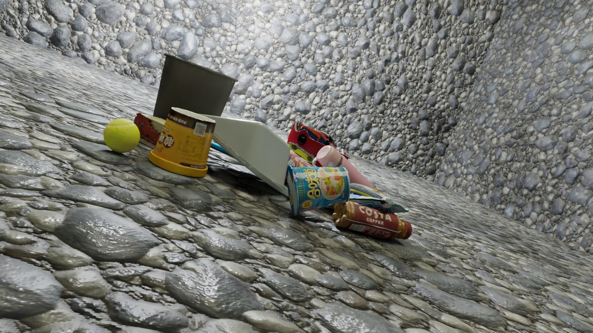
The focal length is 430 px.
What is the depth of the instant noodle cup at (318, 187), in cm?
82.8
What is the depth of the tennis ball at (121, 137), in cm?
81.2
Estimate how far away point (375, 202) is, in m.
0.936
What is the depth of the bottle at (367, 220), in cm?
88.8
